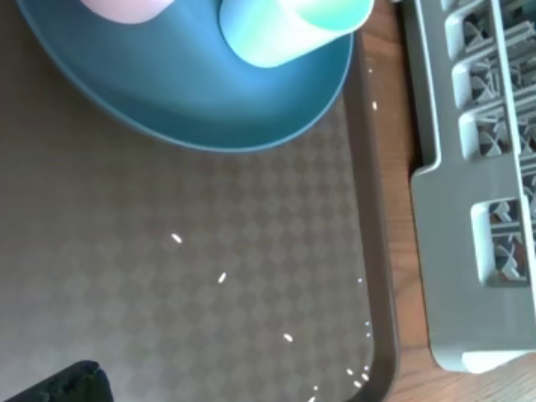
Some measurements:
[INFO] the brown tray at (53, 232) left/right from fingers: Left 14.8 cm
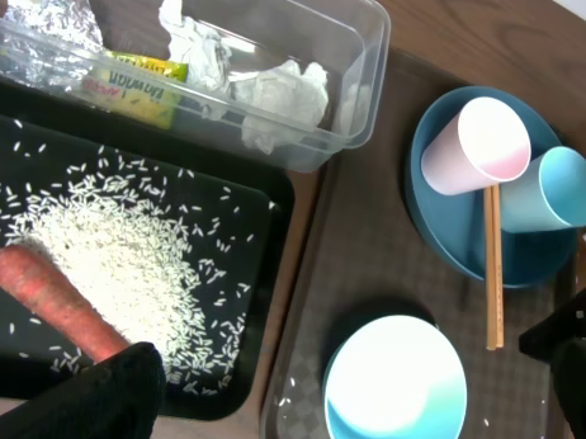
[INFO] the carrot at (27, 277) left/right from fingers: Left 20.9 cm
